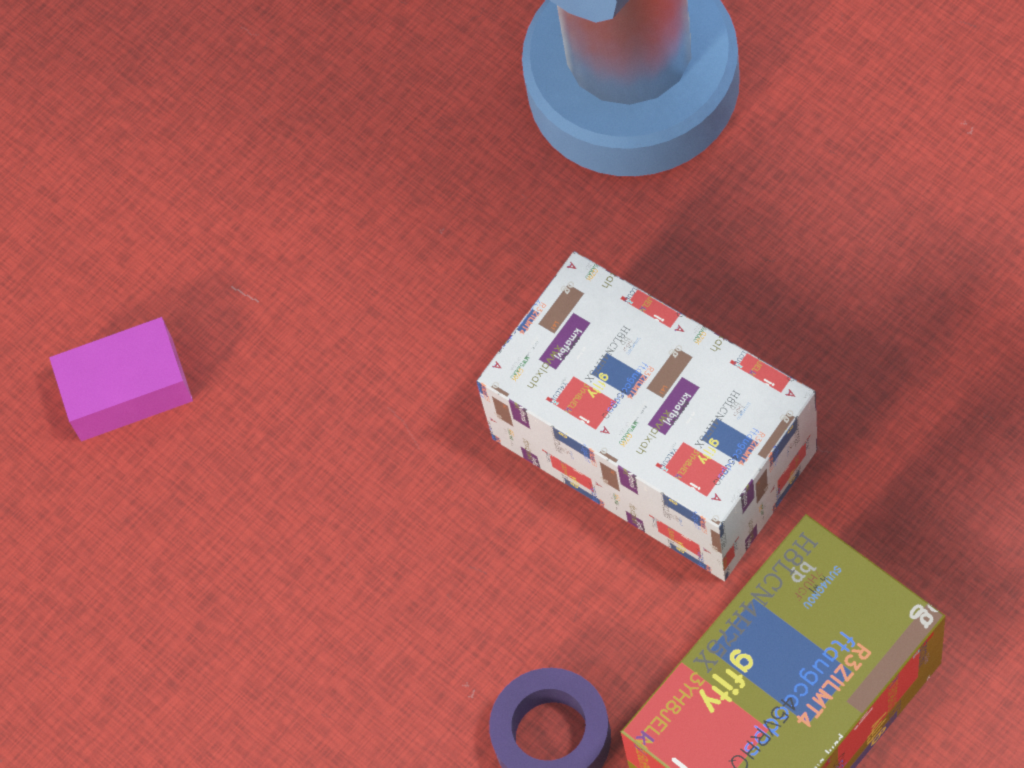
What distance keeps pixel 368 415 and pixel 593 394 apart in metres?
0.129

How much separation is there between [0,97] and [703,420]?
409mm

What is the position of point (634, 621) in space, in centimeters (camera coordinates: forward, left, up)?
(129.0, -5.4, -10.4)

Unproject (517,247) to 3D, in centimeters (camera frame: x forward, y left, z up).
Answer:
(137.1, -0.3, 6.4)

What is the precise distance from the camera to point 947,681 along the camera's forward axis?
1264 millimetres

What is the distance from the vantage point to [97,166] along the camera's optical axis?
1.413 meters

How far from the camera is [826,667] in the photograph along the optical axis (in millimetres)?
1207

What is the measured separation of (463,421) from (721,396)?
0.138 meters

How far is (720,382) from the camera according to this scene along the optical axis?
1.261 m

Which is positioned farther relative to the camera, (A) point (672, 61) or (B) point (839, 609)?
(A) point (672, 61)

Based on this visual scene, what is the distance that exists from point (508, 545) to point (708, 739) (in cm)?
15.6

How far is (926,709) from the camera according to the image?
1.260 m

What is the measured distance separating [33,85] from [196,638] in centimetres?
30.4

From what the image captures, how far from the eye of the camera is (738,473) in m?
1.242

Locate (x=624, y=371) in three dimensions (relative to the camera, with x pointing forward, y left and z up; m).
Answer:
(1.267, -0.049, 0.005)

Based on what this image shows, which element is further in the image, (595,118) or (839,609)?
(595,118)

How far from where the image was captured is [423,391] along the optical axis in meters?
1.346

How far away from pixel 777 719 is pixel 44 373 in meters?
0.395

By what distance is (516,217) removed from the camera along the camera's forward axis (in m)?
1.378

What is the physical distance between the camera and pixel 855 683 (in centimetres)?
120.3

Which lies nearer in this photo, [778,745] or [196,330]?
[778,745]
